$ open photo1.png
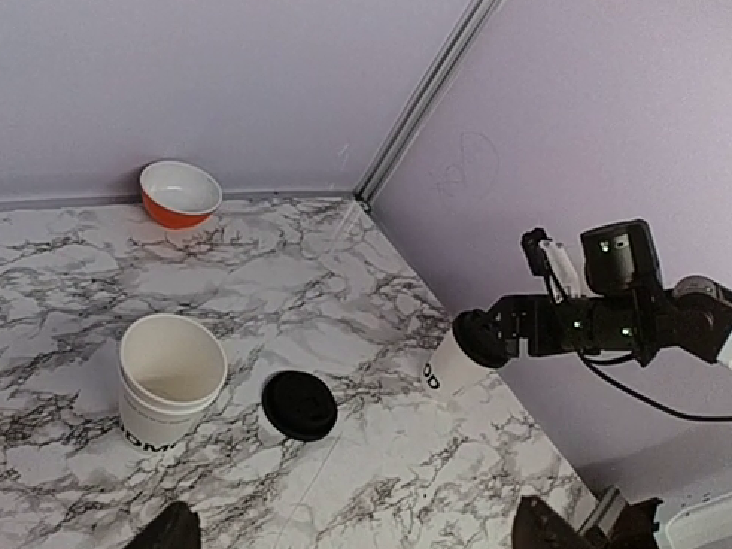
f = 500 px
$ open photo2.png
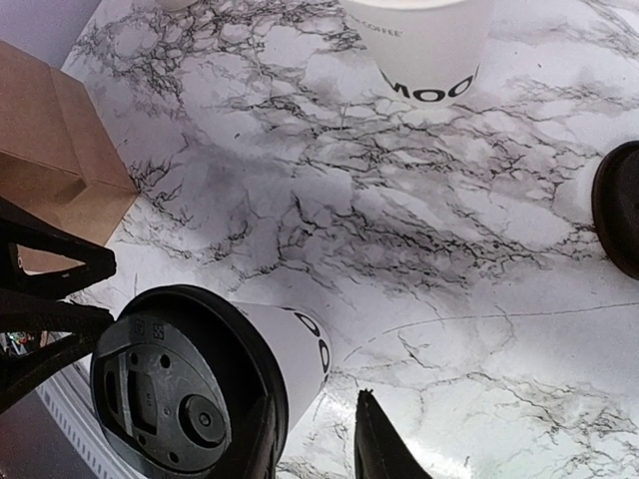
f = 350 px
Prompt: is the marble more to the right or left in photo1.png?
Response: left

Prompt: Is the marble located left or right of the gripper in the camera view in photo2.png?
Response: right

